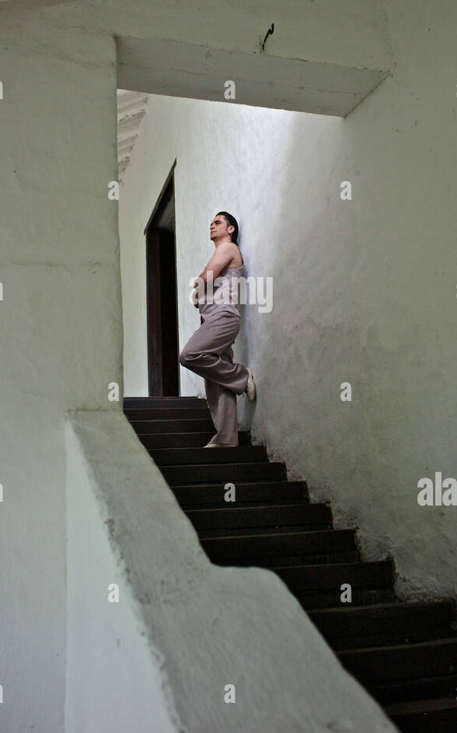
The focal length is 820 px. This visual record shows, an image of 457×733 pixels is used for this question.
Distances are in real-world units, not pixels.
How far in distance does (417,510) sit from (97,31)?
256cm

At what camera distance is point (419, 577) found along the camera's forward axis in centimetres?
369

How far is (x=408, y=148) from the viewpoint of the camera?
379 centimetres

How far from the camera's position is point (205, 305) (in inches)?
215

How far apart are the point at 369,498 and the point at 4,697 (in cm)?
199

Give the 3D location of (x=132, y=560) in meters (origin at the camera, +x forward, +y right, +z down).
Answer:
(2.25, -0.26, 0.53)

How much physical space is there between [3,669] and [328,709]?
1.53 meters

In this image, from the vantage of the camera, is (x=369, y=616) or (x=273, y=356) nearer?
(x=369, y=616)

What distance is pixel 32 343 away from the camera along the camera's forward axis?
3.16 metres

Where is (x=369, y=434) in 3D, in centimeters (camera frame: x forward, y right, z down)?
(416, 72, 34)

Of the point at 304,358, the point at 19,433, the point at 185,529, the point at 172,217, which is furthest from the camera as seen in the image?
the point at 172,217

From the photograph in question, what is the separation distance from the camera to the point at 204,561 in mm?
2304

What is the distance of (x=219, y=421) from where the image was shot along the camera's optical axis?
17.1 ft

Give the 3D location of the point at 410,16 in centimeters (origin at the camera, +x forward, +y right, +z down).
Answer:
(380, 86, -166)

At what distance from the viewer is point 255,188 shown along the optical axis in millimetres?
5971

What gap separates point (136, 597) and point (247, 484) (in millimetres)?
2347

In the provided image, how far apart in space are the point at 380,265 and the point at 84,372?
64.6 inches

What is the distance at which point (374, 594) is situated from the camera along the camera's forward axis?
12.3 ft

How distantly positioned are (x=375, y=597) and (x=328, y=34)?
2.67 meters

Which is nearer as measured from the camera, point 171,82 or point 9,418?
point 9,418

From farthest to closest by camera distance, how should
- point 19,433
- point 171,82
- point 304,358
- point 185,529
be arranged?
point 304,358 > point 171,82 > point 19,433 > point 185,529

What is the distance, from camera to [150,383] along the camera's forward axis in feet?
31.3

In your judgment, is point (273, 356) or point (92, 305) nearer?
point (92, 305)
